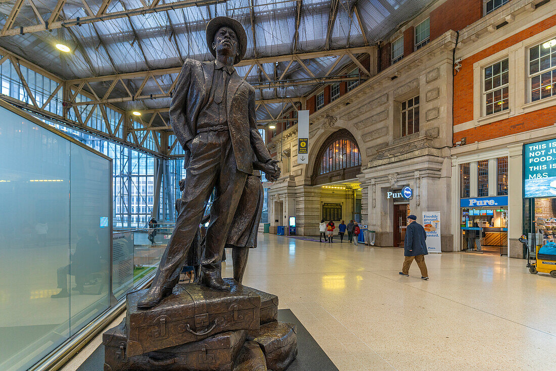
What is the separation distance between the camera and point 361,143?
18.2 m

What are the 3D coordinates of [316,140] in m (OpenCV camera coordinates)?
(2.86, -3.35, 23.06)

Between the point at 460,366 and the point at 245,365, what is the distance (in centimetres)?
180

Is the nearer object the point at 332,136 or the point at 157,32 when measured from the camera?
the point at 157,32

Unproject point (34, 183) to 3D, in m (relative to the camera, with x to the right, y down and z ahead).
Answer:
(-1.94, -0.02, 2.48)

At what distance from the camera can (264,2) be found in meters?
13.9

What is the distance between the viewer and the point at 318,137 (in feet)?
75.0

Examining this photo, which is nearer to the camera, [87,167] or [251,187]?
[251,187]

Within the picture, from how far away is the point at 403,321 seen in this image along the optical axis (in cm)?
375

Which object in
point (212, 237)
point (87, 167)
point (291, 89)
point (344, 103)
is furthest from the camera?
point (291, 89)

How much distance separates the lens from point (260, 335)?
2453mm

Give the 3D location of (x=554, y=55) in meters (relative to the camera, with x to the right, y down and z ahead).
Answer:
(8.96, -4.22, 10.10)

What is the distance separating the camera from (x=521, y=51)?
10.9 metres

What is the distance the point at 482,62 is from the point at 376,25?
575cm

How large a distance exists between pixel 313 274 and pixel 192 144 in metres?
5.41

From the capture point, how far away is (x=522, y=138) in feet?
34.9

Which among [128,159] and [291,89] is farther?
[128,159]

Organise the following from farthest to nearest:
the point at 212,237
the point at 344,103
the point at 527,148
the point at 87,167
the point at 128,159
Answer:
the point at 128,159, the point at 344,103, the point at 527,148, the point at 87,167, the point at 212,237

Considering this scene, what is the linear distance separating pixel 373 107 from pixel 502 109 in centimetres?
651

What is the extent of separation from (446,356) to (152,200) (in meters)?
31.5

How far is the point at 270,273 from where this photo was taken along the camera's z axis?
7.14 metres

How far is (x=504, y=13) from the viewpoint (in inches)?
431

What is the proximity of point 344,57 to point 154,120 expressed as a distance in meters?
20.4
